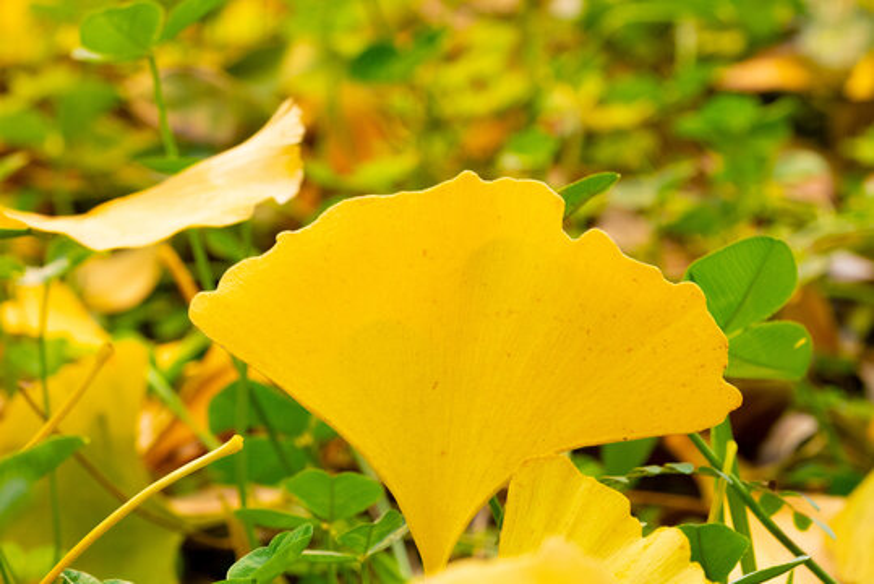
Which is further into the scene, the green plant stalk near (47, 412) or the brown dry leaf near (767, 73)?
The brown dry leaf
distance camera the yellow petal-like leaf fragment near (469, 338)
0.190 m
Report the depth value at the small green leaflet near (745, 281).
0.216 m
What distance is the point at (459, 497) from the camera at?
0.195 m
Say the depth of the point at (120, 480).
0.263 m
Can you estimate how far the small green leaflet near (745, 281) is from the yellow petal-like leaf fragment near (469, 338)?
0.046 m
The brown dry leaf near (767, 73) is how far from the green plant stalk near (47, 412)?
0.332 m
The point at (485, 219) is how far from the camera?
0.188 m
